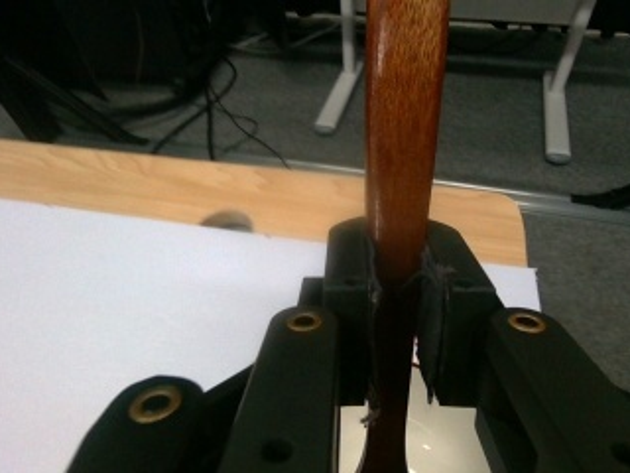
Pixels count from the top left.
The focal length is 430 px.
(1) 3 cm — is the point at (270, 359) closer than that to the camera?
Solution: No
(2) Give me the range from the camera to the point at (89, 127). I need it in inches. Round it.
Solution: About 59 in from the camera.
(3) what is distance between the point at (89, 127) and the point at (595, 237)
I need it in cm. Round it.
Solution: Estimated: 161 cm.
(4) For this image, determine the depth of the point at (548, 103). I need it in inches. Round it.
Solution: It's 55 in away.
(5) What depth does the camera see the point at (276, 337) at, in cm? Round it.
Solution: 7 cm from the camera.
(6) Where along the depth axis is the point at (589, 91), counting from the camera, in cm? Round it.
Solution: It's about 150 cm away.
